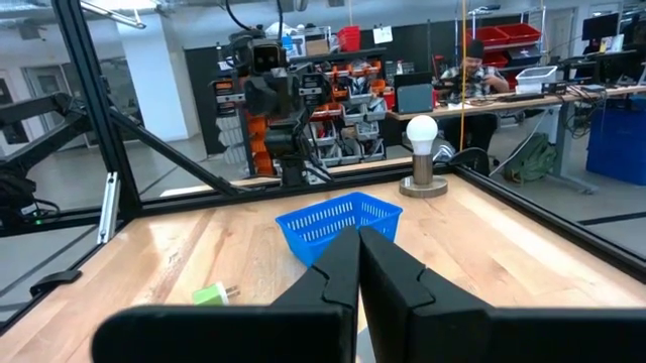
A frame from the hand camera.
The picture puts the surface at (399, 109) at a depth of 2.15 m.
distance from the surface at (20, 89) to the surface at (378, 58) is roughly 4.43 m
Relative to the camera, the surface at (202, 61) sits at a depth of 3.53 m.
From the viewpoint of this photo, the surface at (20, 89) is 3.92 m away.
